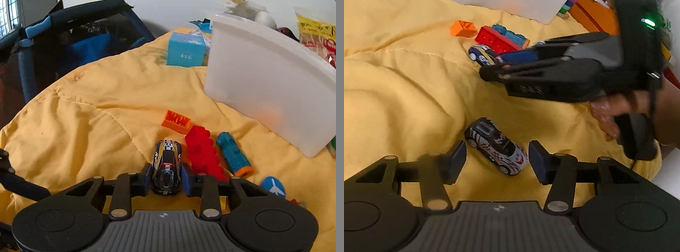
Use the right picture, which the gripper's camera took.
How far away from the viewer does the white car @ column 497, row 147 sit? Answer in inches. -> 6.4 inches.
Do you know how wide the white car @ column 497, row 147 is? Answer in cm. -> 2.4 centimeters.
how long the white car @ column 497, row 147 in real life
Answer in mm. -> 59 millimeters.
